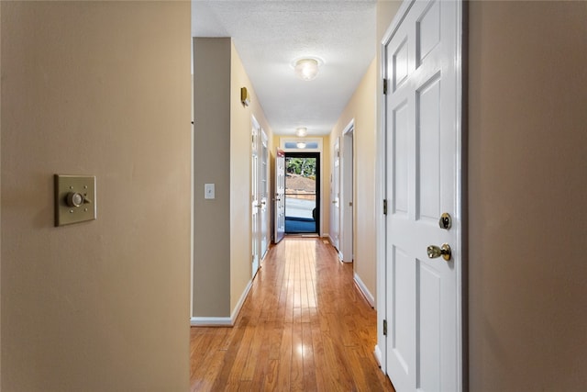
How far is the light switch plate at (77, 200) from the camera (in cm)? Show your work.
Endpoints: (74, 175), (74, 224)
Real span ≈ 10.8 cm
Apparent span = 224 − 175 = 49 px
Focal length ≈ 310 px
Distance = focal length × real span / apparent span = 310 × 10.8 / 49 = 68.3 cm
